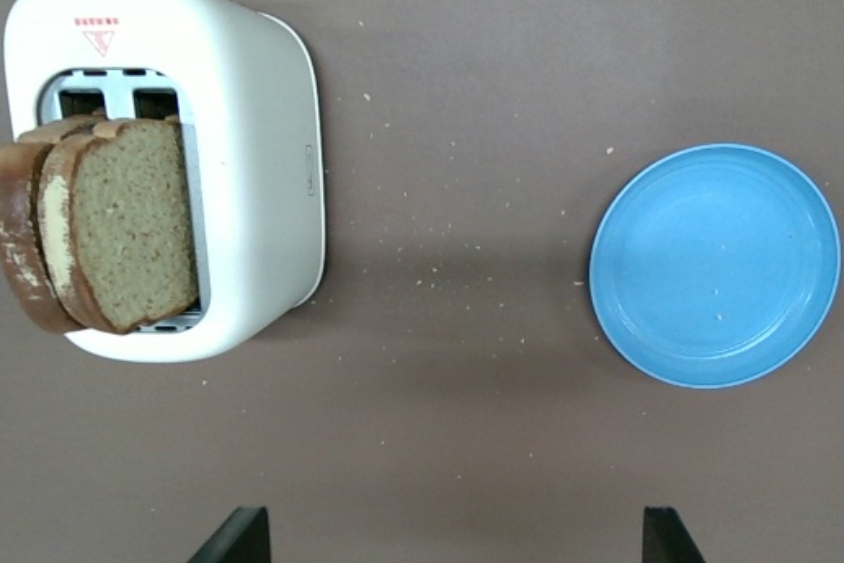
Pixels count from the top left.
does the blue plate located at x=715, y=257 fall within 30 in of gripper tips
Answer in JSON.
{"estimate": true}
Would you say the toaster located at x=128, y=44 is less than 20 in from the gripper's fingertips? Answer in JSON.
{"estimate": true}
